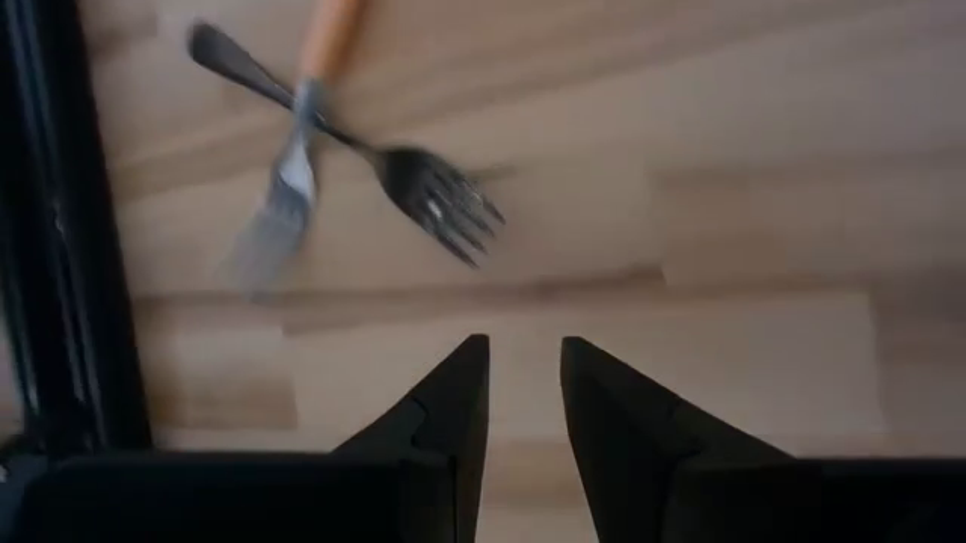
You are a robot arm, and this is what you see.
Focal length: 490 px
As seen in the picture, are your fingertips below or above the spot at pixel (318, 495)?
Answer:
above
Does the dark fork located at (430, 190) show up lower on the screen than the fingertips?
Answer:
no
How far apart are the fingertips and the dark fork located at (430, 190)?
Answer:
8.4 cm
